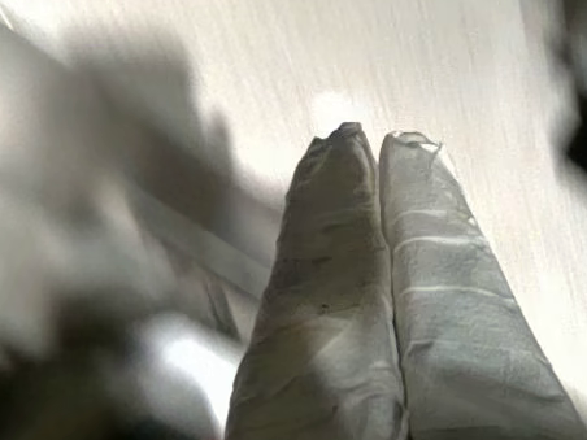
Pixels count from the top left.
Relative to the camera, the spot at pixel x=17, y=336 sits at a depth of 114.4 cm.
From the lens, the spot at pixel x=226, y=66 is about 38.5 cm away.
The spot at pixel x=546, y=86 is at a depth of 45.5 cm.
From the spot at pixel x=226, y=66 to the spot at pixel x=1, y=297 it is 85.3 cm.
In camera coordinates, the spot at pixel x=1, y=297 has a depth of 113.7 cm.
The spot at pixel x=8, y=334 and the spot at pixel x=444, y=82 sit about 87.6 cm from each other.
The spot at pixel x=557, y=216 has a depth from the camera of 46.0 cm.
Comparing the spot at pixel x=444, y=82 and the spot at pixel x=8, y=334, the smaller distance from the camera belongs to the spot at pixel x=444, y=82.
